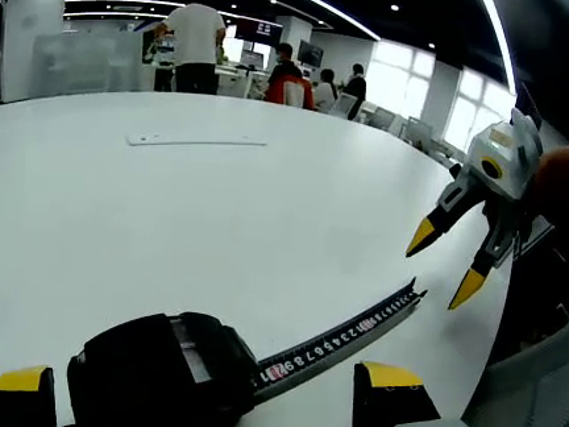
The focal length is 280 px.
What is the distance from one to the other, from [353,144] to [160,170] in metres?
0.618

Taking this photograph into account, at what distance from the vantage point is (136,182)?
314 millimetres

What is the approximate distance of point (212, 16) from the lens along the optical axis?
176.4 cm

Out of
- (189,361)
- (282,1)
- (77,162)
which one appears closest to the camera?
(189,361)

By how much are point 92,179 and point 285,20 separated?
7527mm

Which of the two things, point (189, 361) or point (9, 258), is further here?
point (9, 258)

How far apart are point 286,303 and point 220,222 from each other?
4.68 inches

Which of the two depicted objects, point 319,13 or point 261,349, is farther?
point 319,13

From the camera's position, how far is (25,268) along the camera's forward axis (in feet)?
0.510

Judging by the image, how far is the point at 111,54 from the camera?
82.0 centimetres

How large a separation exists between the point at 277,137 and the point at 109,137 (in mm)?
367

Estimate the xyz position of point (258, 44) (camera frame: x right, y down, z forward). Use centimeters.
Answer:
(-39.1, -408.2, 584.0)

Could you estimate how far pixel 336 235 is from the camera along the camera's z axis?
34.0 cm

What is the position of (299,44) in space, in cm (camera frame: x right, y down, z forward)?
(59.4, -411.9, 595.8)

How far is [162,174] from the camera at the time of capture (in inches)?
13.63

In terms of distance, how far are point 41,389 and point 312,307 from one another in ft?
0.676

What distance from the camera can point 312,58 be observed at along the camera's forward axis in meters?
6.058

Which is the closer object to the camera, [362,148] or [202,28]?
[362,148]

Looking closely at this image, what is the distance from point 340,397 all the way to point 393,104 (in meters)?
6.839

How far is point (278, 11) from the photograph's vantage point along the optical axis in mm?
5808

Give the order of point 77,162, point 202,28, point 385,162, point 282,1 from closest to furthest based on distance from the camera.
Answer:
point 77,162, point 385,162, point 202,28, point 282,1

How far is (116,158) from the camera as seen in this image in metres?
0.354

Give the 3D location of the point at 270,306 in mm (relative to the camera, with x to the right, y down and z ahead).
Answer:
(-10, 75, 217)
